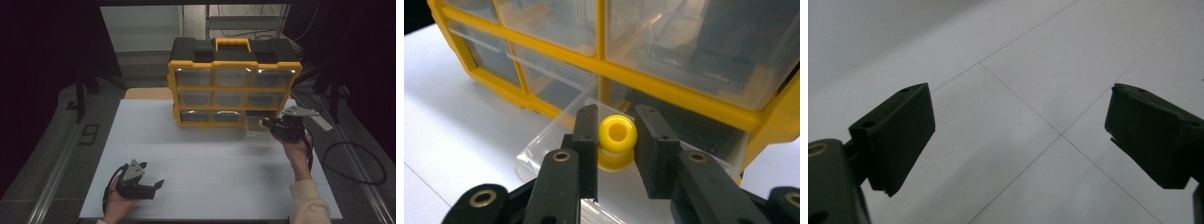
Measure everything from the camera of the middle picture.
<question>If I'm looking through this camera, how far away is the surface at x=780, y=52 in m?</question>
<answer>~0.11 meters</answer>
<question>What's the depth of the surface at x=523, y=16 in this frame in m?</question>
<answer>~0.20 meters</answer>
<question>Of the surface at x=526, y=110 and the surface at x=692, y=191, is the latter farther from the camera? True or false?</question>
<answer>false</answer>
